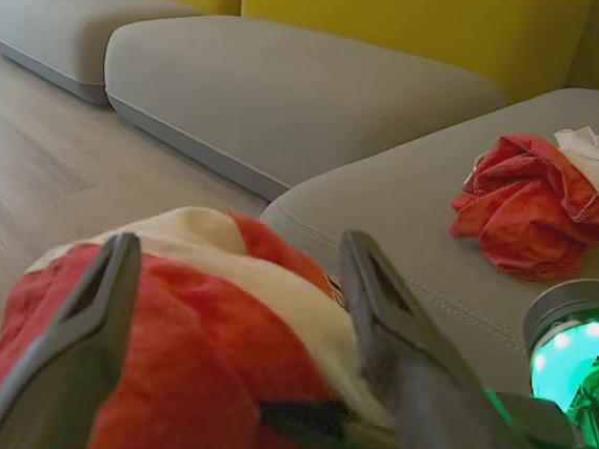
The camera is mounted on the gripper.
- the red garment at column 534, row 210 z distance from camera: 48.0 centimeters
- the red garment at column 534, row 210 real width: 13.3 centimeters
